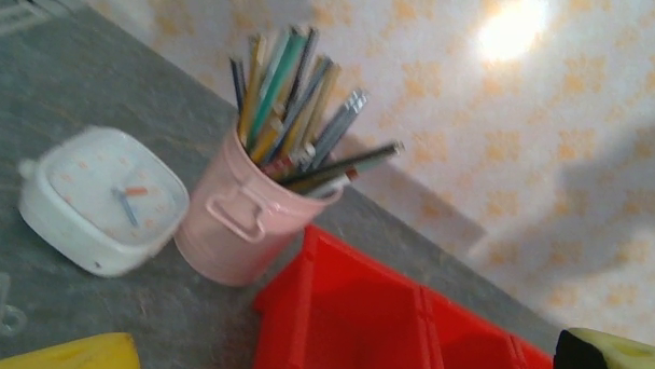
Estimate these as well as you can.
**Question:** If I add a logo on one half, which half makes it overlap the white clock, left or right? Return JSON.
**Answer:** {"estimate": "left"}

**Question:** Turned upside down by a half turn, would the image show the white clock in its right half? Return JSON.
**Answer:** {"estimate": "yes"}

